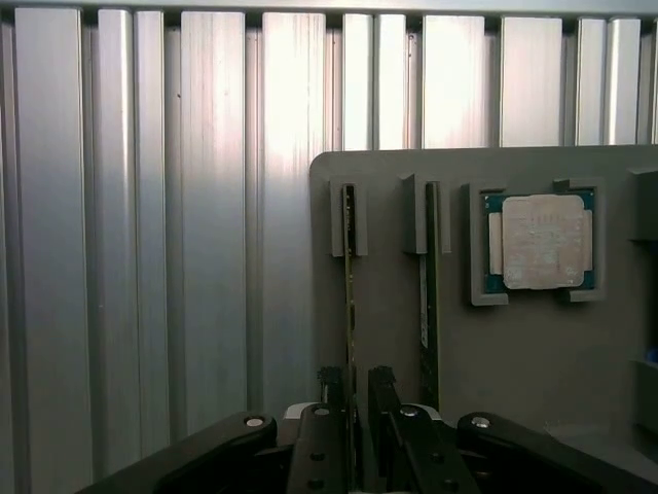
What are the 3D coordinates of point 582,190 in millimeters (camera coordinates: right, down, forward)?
(119, -29, 188)

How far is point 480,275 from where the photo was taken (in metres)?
0.188

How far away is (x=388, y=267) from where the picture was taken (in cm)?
19.6

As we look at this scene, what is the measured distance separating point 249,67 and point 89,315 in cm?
14.9

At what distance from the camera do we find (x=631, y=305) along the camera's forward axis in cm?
20.0

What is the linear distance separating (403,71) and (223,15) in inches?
3.69

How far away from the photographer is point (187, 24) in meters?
0.199

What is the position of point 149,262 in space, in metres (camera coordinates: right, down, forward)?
(-0.089, 0.005, 0.203)

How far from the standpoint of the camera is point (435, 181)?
0.566ft

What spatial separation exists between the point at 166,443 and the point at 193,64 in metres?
0.192

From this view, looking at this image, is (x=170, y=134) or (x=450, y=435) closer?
(x=450, y=435)

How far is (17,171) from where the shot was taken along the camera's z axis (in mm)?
199

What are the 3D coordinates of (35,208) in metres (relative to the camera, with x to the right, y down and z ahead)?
(-0.145, -0.022, 0.199)

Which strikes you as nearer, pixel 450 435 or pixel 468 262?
pixel 450 435

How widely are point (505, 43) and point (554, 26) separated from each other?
0.088 feet

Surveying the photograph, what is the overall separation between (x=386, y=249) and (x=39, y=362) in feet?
0.600

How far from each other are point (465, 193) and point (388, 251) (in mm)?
45

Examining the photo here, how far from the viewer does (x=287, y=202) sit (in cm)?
20.2

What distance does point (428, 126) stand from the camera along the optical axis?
0.203 meters

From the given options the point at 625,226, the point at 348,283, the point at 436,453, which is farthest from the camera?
the point at 625,226

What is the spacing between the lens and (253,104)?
20.3 centimetres

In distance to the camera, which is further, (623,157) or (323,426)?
(623,157)

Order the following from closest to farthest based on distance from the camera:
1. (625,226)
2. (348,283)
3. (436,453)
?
1. (436,453)
2. (348,283)
3. (625,226)
